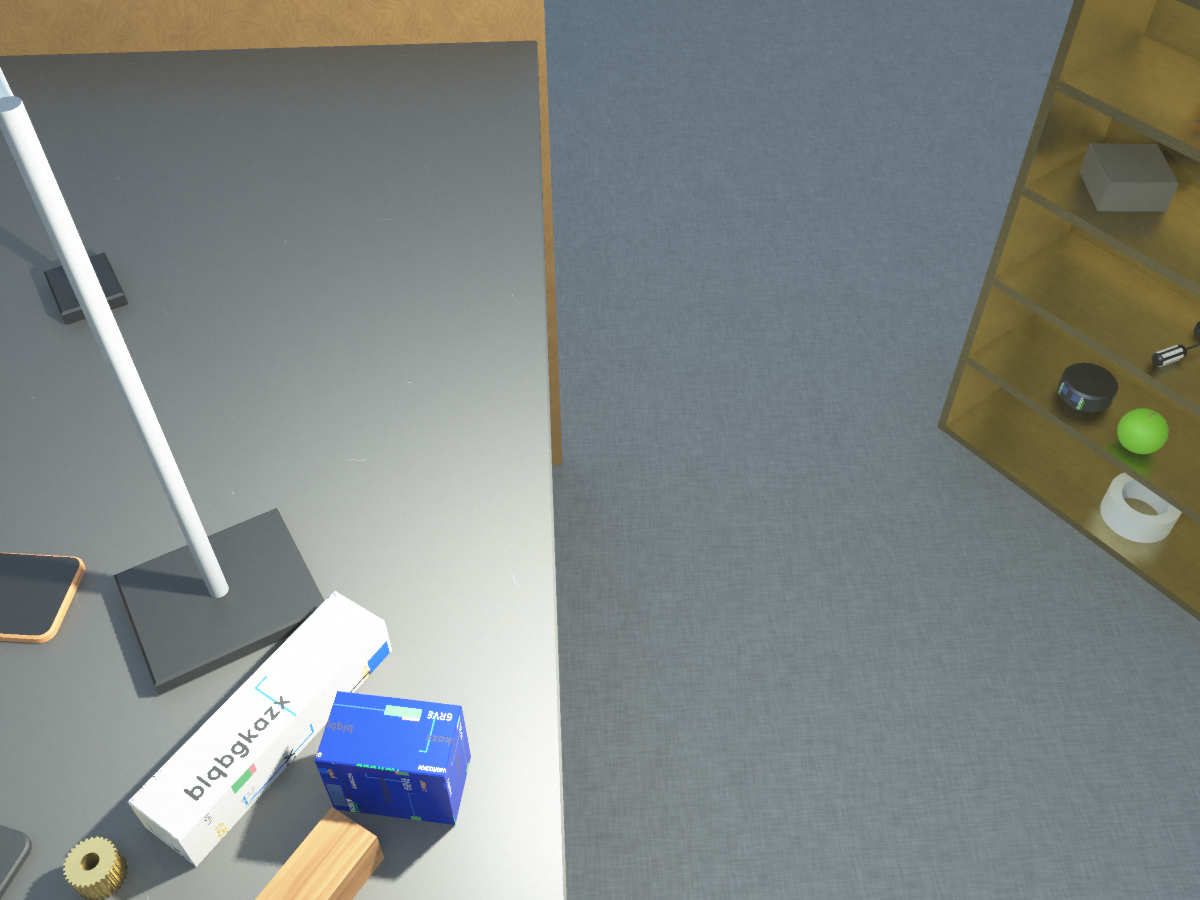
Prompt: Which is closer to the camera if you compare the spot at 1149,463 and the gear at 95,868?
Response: The gear at 95,868.

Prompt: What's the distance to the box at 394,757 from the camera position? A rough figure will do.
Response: 2 ft.

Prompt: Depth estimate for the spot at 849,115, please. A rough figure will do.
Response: 9 ft.

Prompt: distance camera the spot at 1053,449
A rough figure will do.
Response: 6 ft.

